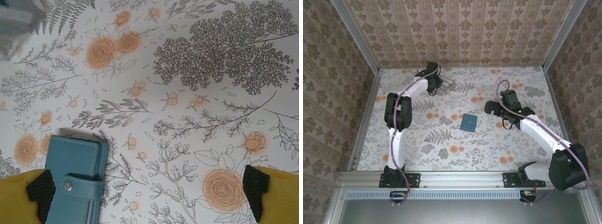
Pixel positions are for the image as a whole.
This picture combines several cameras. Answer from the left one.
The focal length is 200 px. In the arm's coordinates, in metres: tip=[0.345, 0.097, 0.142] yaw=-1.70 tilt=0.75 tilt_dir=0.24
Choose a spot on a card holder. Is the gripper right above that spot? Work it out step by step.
Card holder: pixel (75, 178)
Spot straight below the gripper: (186, 161)
Offset right in the picture ~ -0.122 m
Offset up in the picture ~ -0.017 m
Picture right, in the arm's axes = (cos(yaw), sin(yaw)) = (cos(-1.70), sin(-1.70)) = (-0.129, -0.992)
Picture up, in the arm's axes = (-sin(yaw), cos(yaw)) = (0.992, -0.129)
Move = offset right * picture right + offset up * picture up = -0.122 * (-0.129, -0.992) + (-0.017) * (0.992, -0.129) = (-0.001, 0.123) m
Target = tip + move = (0.345, 0.097) + (-0.001, 0.123) = (0.344, 0.220) m
Distance to move = sqrt((-0.001)**2 + 0.123**2) = 0.123 m
Lined up (within 0.02 m)? 0.123 >= 0.02, so no
